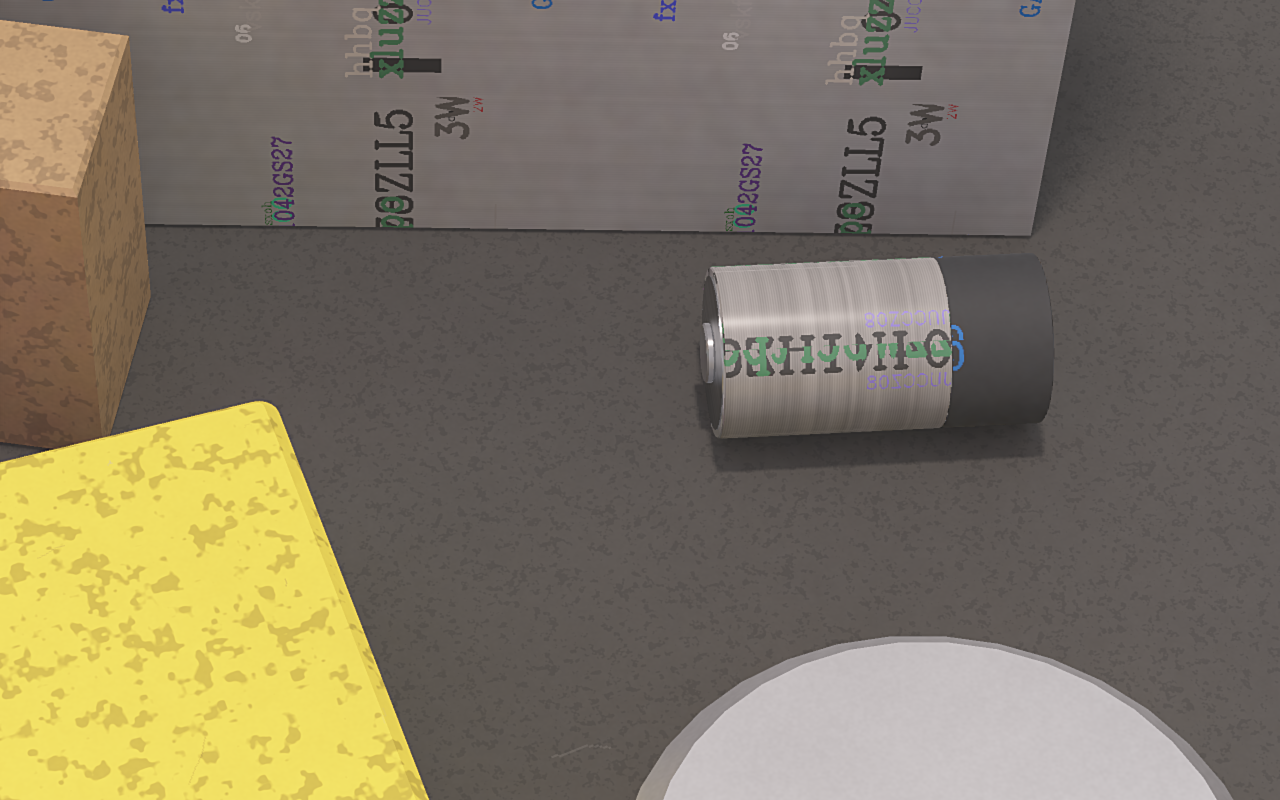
Q: Quick one: depth of the surface at (x=366, y=669)?
a) 21.9 centimetres
b) 47.0 centimetres
A: b) 47.0 centimetres
Q: Looking at this photo, what's the depth of the battery @ (x=876, y=345)?
a) 53.0 centimetres
b) 15.8 centimetres
c) 29.0 centimetres
A: a) 53.0 centimetres
Q: Would you say the surface at (x=835, y=772) is behind the surface at (x=765, y=196), depth-wise, from the camera's view?
a) Yes
b) No
A: b) No
Q: Not the pixel distance, the real one: how far is the surface at (x=1229, y=777) from the battery @ (x=876, y=345)?
a) 5.4 centimetres
b) 12.3 centimetres
c) 18.7 centimetres
d) 8.1 centimetres
A: d) 8.1 centimetres
Q: Find the distance between the surface at (x=809, y=344) and the surface at (x=1016, y=678).
a) 7.4 centimetres
b) 11.4 centimetres
c) 17.6 centimetres
A: a) 7.4 centimetres
Q: Work out how far the surface at (x=1229, y=777) is from the camera's viewpoint.
a) 78.6 centimetres
b) 51.0 centimetres
A: b) 51.0 centimetres
